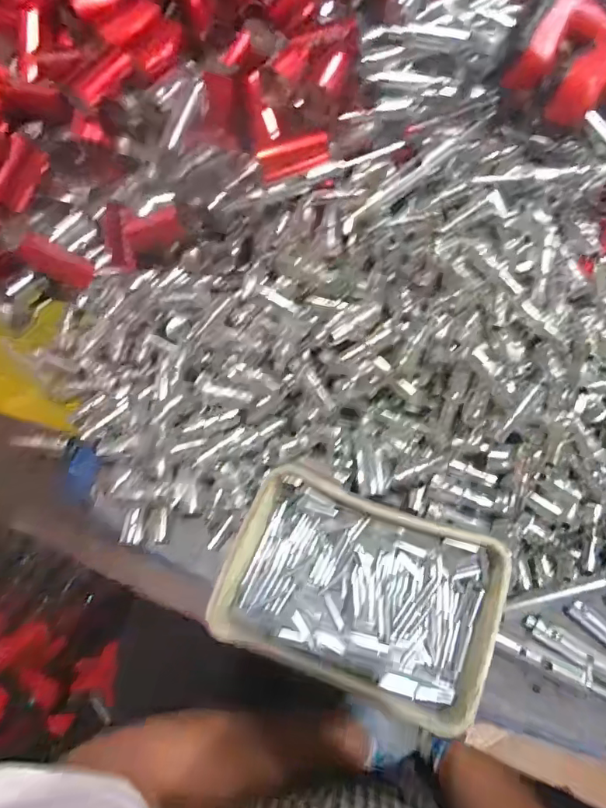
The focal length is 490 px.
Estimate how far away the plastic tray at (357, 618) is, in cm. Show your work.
Edge pixels: (228, 547), (494, 651)
Physical span: about 22.1 cm
Span in pixels = sqrt((494 - 228)^2 + (651 - 547)^2) = 286 px
Distance from the camera = focal length * physical span / span in pixels = 490 * 22.1 / 286 = 37.9 cm
